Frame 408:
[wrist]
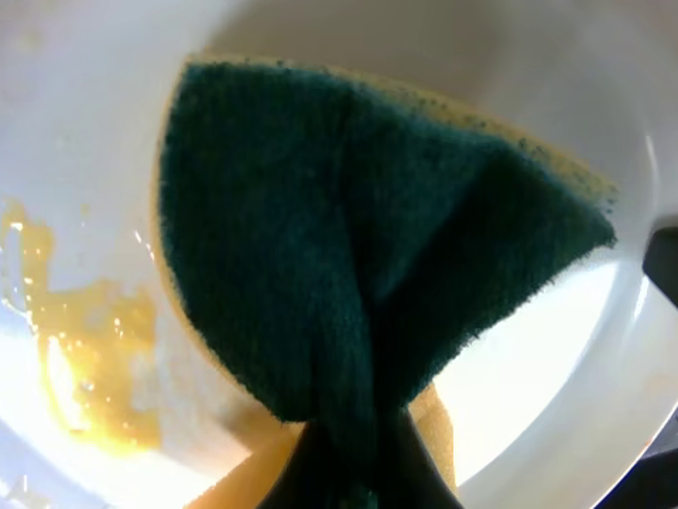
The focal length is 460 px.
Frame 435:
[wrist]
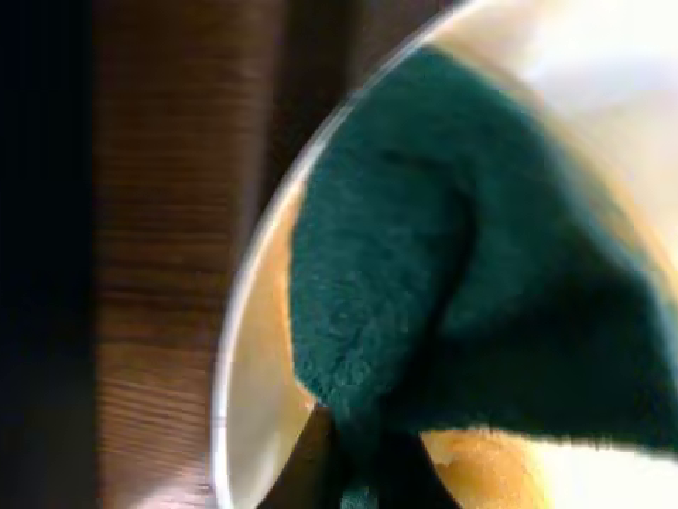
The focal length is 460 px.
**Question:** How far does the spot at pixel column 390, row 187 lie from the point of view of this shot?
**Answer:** 0.097 meters.

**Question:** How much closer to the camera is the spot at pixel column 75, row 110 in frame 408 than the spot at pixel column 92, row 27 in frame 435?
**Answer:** 0.031 meters.

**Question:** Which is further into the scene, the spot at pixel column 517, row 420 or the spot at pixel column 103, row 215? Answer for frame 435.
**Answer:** The spot at pixel column 103, row 215.

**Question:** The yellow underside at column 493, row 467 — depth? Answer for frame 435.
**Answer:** 0.096 meters.

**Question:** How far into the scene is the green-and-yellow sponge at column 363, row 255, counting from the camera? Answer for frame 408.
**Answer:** 0.094 meters.

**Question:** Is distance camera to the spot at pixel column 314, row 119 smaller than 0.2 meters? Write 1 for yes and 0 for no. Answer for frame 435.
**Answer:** 1

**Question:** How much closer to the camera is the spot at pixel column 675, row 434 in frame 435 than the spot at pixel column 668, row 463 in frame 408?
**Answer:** 0.088 meters.

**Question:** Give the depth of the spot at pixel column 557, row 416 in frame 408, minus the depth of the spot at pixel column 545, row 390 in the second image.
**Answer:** 0.046 meters.

